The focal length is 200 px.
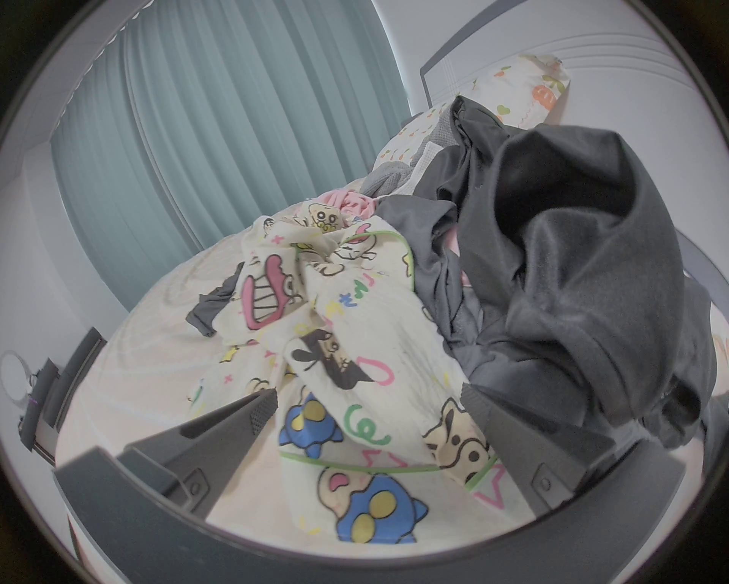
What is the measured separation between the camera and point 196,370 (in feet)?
0.60

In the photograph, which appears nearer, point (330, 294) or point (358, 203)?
point (330, 294)

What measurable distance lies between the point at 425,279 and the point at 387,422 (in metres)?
0.08

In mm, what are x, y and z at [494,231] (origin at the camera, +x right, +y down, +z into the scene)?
(48, -22, 62)

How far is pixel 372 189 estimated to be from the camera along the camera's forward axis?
25.7cm

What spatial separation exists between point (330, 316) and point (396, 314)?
0.127 ft

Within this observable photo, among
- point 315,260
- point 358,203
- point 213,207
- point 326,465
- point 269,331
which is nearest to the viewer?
point 326,465

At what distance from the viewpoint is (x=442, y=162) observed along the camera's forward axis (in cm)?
16.0

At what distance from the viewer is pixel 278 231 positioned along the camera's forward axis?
14.2 cm

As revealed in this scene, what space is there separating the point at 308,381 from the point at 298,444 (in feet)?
0.12

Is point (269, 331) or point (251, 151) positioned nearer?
point (269, 331)

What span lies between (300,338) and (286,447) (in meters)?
0.06

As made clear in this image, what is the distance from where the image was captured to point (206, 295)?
0.27m

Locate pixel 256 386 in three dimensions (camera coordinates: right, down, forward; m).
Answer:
(-0.080, 0.070, 0.127)

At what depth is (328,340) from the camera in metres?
0.11

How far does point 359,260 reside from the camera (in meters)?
0.15

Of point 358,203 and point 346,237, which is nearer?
point 346,237

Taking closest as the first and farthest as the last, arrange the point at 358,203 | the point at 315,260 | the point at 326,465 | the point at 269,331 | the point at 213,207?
1. the point at 326,465
2. the point at 269,331
3. the point at 315,260
4. the point at 358,203
5. the point at 213,207

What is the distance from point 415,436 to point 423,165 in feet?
0.78

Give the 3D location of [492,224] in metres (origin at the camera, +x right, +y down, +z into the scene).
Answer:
(0.047, -0.025, 0.062)

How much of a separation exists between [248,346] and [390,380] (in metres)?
0.13

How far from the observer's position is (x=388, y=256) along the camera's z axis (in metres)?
0.14

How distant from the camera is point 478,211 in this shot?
2.73 inches
